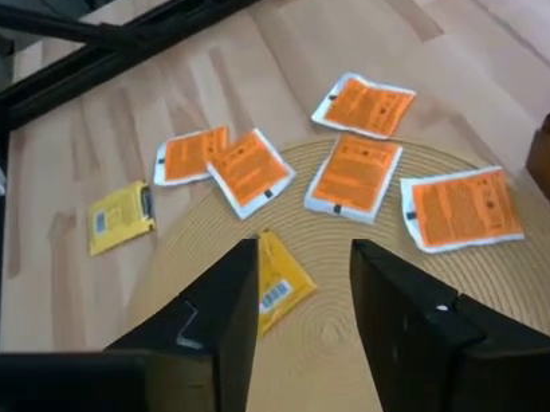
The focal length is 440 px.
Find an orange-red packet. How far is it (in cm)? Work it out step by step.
Pixel: (456, 204)
Opposite edges: (403, 217), (512, 203)
Apparent size = √((512 − 403)² + (217 − 203)²) = 110 px
Physical size ≈ 8.1 cm
Depth = focal length × physical size / apparent size = 440 × 8.1 / 110 = 32.4 cm
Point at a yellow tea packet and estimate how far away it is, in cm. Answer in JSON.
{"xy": [120, 212], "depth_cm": 46.1}
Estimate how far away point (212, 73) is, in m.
0.53
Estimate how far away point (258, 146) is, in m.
0.44
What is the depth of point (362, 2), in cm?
50.9
